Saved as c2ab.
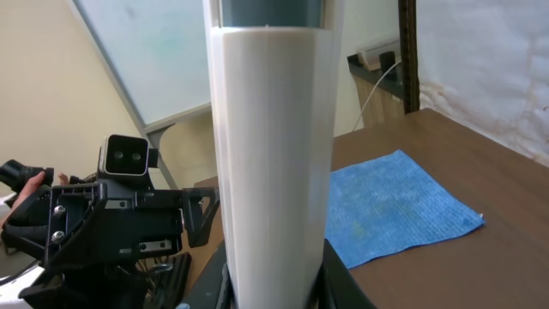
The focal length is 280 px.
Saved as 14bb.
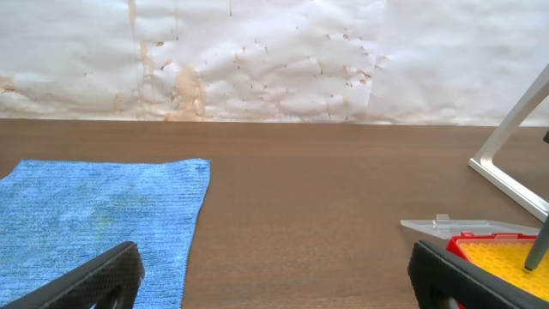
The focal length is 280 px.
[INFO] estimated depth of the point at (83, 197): 0.373 m
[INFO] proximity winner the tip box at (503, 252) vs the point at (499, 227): the tip box at (503, 252)
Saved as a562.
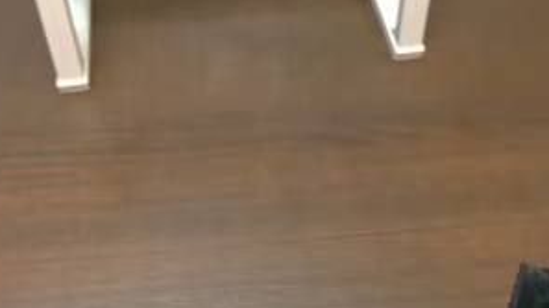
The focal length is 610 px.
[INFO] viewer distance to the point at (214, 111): 0.497 m
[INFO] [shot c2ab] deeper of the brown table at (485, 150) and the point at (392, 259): the brown table at (485, 150)
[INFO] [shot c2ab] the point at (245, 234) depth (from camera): 0.067 m
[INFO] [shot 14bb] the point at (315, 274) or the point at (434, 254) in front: the point at (434, 254)
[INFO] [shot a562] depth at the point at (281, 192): 0.462 m
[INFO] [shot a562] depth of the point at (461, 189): 0.469 m
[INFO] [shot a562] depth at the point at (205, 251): 0.435 m
